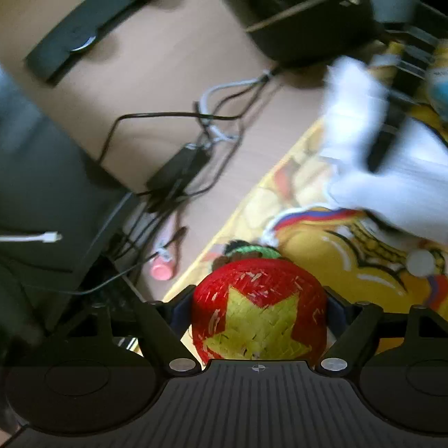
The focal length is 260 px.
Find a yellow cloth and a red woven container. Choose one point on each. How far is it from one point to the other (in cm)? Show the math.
Yellow cloth: at (378, 293), depth ~ 16.1 cm
Red woven container: at (259, 310), depth ~ 10.7 cm
Difference across the image ~ 8.3 cm
Depth difference = 16.1 - 10.7 = 5.4 cm
Total distance = sqrt(difference across the image**2 + depth difference**2) = sqrt(8.3**2 + 5.4**2) = 9.9 cm
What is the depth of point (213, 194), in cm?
35.7
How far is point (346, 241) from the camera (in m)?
0.198
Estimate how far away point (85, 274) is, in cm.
26.9
